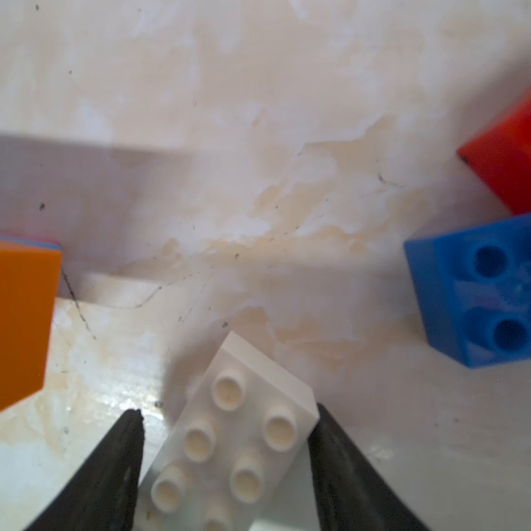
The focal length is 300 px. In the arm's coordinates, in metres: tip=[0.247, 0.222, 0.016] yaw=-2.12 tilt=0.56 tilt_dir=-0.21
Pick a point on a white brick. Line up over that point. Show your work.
White brick: pixel (237, 441)
Spot straight below the gripper: (227, 427)
Offset right in the picture: about 0.005 m
Offset up in the picture: about 0.003 m
Picture right, in the arm's axes = (cos(yaw), sin(yaw)) = (cos(-2.12), sin(-2.12)) = (-0.522, -0.853)
Picture up, in the arm's axes = (-sin(yaw), cos(yaw)) = (0.853, -0.522)
Move = offset right * picture right + offset up * picture up = 0.005 * (-0.522, -0.853) + 0.003 * (0.853, -0.522) = (0.000, -0.006) m
New position = tip + move = (0.247, 0.222) + (0.000, -0.006) = (0.247, 0.216) m
Length of the move = sqrt(0.000^2 + (-0.006)^2) = 0.006 m
Lined up to begin with (within 0.02 m)? 0.006 < 0.02, so yes
